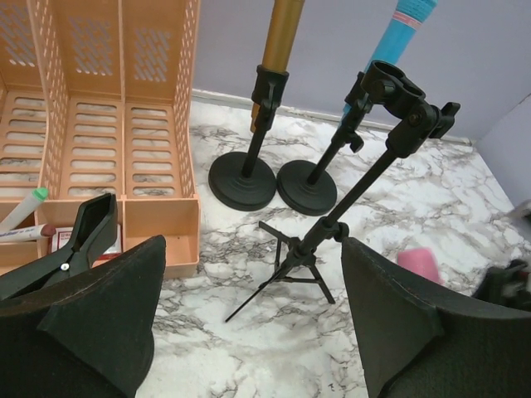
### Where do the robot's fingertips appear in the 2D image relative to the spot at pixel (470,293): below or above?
above

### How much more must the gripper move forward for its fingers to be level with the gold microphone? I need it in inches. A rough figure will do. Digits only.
13

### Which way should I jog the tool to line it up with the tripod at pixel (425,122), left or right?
right

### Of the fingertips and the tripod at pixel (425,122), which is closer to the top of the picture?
the tripod at pixel (425,122)

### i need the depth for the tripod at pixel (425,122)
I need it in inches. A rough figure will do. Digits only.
9

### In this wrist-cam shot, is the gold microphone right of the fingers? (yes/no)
yes

